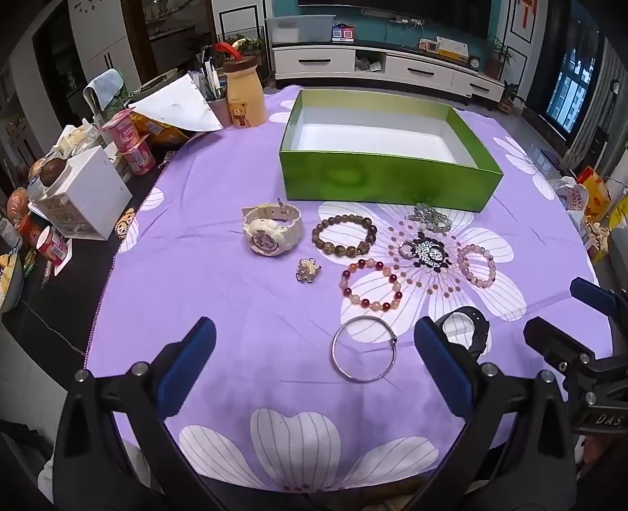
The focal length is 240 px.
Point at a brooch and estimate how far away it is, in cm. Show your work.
Pixel: (308, 271)
Endpoints: (306, 282), (311, 258)
Size in the image = √((311 - 306)² + (282 - 258)²) = 25 px
Actual size ≈ 2.5 cm
Distance = focal length × actual size / size in the image = 240 × 2.5 / 25 = 24.0 cm
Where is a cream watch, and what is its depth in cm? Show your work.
Pixel: (273, 232)
Endpoints: (244, 234), (302, 224)
Size in the image = √((302 - 244)² + (234 - 224)²) = 59 px
Actual size ≈ 6.0 cm
Distance = focal length × actual size / size in the image = 240 × 6.0 / 59 = 24.4 cm
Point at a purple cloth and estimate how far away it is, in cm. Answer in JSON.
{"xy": [220, 299], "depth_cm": 22.5}
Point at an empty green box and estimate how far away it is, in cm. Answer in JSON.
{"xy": [377, 183], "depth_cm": 26.2}
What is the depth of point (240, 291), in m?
0.23
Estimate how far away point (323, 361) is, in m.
0.19
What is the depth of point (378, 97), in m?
0.34
